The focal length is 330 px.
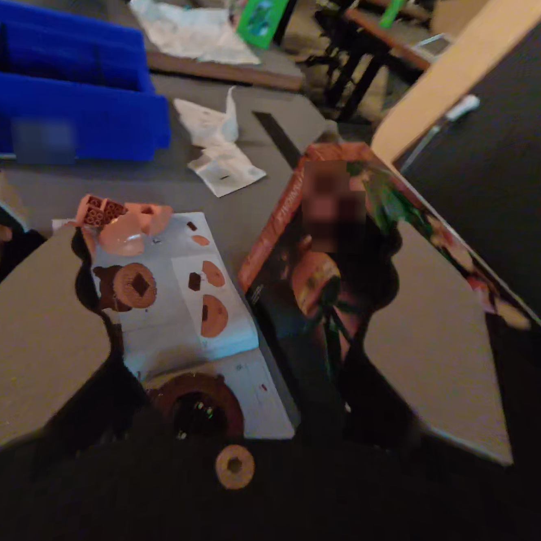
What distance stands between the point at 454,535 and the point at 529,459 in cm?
2.2

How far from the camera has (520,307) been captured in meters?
0.22

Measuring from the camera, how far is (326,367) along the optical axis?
28.2 cm

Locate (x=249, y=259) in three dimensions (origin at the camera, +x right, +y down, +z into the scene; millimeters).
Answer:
(-26, -15, 359)

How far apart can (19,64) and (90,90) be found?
0.738 ft

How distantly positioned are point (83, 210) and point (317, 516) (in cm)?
36.4

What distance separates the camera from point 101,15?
58.0 centimetres

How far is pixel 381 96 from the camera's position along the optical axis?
9.731ft

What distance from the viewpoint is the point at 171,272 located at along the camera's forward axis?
14.07 inches

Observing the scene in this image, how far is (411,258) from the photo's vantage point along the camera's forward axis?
0.341 feet

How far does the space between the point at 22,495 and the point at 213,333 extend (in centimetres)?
28.2

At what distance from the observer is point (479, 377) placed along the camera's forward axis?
74 millimetres

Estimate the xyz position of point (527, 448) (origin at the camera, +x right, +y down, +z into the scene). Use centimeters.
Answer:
(4.2, 2.9, 6.3)

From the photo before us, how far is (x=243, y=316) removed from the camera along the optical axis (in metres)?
0.35

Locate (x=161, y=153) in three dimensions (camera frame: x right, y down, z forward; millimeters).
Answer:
(-169, -180, 467)

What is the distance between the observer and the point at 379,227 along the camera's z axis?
0.22 m

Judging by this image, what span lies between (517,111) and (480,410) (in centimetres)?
28.8

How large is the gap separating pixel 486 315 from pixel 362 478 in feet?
0.18
